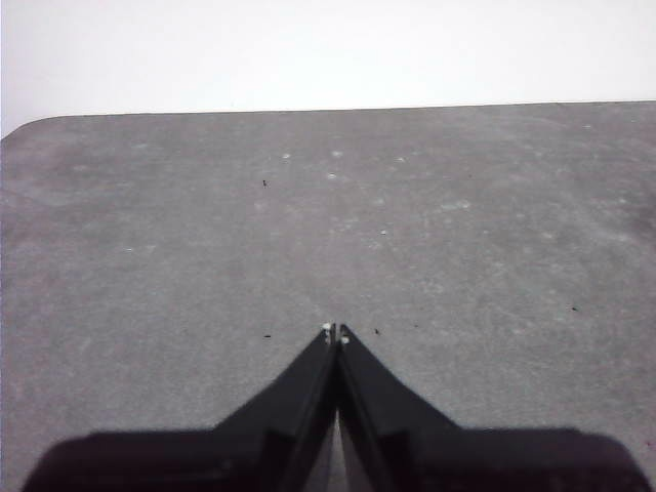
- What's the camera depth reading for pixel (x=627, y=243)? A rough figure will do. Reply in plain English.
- About 16 inches.
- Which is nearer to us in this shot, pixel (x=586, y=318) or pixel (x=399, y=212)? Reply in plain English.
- Pixel (x=586, y=318), by the look of it.
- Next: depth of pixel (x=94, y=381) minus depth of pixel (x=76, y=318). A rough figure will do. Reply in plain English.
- Depth difference is -2 inches.
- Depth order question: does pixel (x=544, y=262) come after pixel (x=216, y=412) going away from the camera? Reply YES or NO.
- YES
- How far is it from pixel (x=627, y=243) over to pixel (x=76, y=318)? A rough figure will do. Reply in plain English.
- roughly 18 inches
